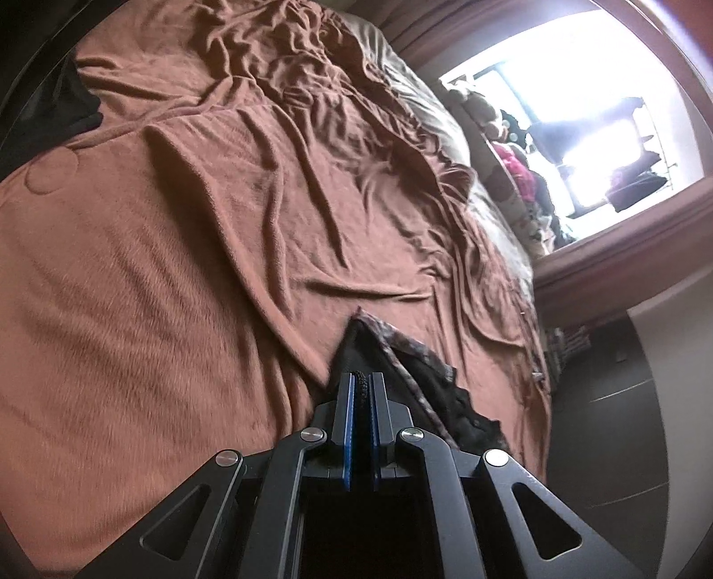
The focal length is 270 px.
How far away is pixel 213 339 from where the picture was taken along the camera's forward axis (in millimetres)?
156

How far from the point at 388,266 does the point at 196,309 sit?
9.74 inches

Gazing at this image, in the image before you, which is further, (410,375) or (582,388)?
(582,388)

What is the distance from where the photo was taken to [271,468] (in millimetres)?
61

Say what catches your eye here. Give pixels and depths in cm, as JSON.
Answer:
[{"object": "brown blanket", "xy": [178, 249], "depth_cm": 15.4}, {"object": "small dark garment", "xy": [392, 369], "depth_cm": 26.3}]

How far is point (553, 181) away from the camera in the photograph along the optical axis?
4.945ft

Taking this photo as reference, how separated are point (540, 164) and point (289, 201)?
2071 mm

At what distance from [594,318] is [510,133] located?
1.422m

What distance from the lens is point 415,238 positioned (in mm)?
430

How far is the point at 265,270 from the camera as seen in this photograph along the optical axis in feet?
0.673

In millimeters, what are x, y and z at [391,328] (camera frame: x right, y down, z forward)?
(35, 21, 282)

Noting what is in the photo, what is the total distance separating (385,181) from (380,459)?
16.97 inches

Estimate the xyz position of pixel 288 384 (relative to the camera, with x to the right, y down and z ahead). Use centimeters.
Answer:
(-4.9, 5.3, 18.4)

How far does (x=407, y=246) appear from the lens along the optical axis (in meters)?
0.414

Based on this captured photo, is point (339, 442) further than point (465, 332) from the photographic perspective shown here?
No

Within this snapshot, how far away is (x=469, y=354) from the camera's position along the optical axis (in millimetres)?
436

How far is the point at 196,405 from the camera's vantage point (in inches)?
5.25

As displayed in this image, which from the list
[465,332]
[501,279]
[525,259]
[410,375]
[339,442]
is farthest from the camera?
[525,259]
